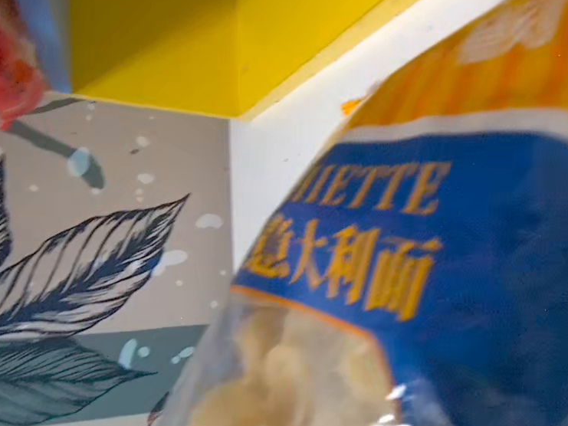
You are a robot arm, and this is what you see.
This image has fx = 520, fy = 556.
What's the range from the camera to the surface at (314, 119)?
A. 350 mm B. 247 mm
A
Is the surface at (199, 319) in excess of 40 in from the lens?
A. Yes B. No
B
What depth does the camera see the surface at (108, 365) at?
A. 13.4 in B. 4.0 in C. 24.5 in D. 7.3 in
C
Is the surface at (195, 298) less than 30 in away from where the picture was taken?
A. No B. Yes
B
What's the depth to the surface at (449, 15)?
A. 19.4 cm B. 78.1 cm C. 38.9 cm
A
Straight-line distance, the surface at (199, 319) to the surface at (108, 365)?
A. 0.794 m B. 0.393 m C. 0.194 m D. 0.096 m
D
